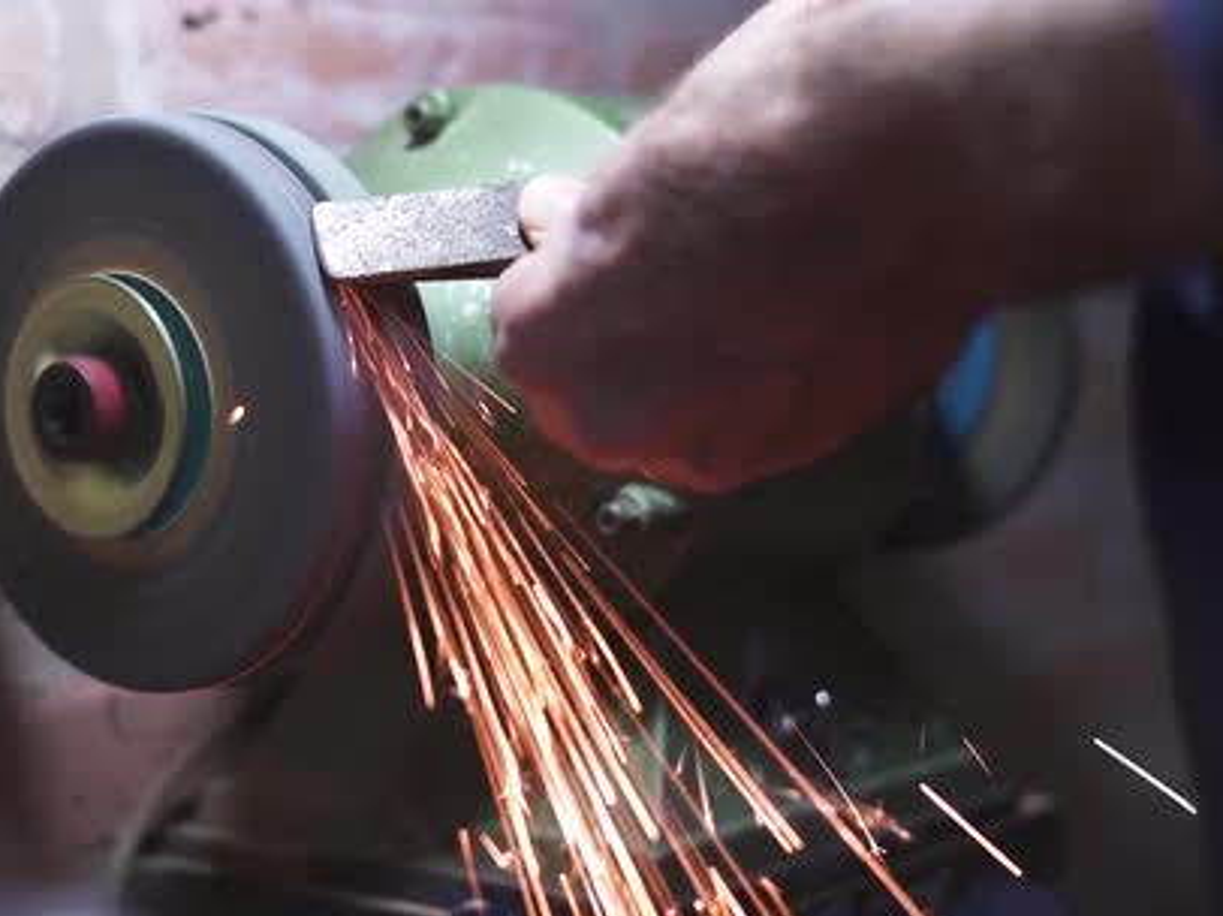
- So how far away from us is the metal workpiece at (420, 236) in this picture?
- 87.3 centimetres.
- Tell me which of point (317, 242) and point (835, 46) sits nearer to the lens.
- Point (835, 46).
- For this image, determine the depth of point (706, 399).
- 81.2 centimetres.
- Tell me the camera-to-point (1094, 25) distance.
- 70.0 centimetres.
